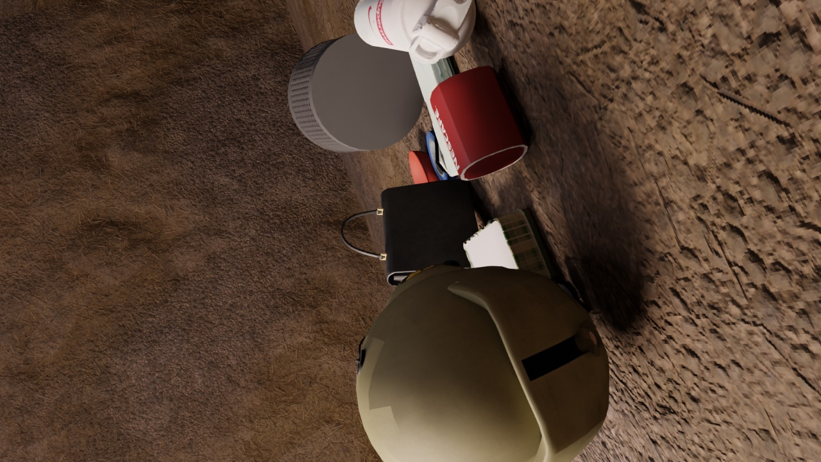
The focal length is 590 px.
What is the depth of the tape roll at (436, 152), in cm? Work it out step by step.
Opposite edges: (426, 133), (449, 179)
Physical size ≈ 8.8 cm
Apparent size = √((449 - 426)² + (179 - 133)²) = 51 px
Depth = focal length · physical size / apparent size = 590 · 8.8 / 51 = 101.8 cm
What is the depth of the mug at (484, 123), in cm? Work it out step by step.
Opposite edges: (455, 74), (497, 171)
Physical size ≈ 12.1 cm
Apparent size = √((497 - 455)² + (171 - 74)²) = 106 px
Depth = focal length · physical size / apparent size = 590 · 12.1 / 106 = 67.3 cm
